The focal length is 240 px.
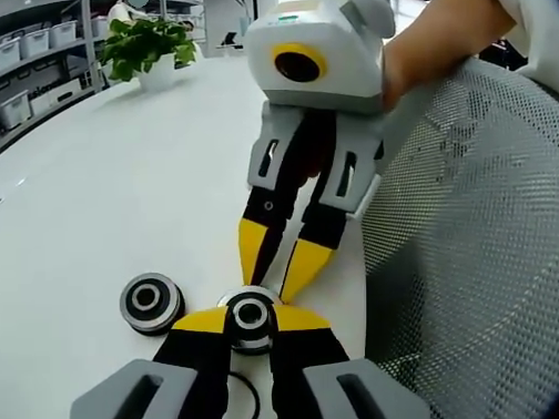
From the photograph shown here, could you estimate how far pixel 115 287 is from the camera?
0.467 feet

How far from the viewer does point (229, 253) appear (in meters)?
0.18

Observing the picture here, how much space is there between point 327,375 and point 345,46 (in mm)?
123

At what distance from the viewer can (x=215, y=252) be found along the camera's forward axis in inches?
7.05

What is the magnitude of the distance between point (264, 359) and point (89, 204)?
0.25m

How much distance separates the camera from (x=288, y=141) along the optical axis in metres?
0.15

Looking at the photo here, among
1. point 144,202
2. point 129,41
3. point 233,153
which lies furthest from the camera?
point 129,41

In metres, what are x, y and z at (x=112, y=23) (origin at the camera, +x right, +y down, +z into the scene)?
(-0.536, -0.613, 0.433)

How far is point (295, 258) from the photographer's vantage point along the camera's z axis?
5.26 inches

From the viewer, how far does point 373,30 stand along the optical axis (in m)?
0.09

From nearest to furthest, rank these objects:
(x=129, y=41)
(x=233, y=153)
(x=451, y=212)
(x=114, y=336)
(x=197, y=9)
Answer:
(x=114, y=336) → (x=451, y=212) → (x=233, y=153) → (x=129, y=41) → (x=197, y=9)

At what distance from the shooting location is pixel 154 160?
0.936 ft

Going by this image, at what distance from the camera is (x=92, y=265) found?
0.15 metres

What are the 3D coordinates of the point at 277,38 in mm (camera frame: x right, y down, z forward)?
(1, -77, 86)

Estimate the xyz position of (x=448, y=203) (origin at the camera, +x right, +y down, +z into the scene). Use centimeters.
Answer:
(14.5, -0.3, 16.2)

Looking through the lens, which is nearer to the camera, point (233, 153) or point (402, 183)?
point (402, 183)

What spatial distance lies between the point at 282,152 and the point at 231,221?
0.09 metres

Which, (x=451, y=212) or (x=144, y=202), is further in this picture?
(x=144, y=202)

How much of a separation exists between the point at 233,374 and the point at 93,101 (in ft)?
3.62

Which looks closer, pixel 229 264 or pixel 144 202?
pixel 229 264

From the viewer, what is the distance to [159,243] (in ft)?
0.59

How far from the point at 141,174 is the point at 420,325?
33.3 centimetres

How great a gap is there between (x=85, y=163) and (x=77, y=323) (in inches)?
11.44
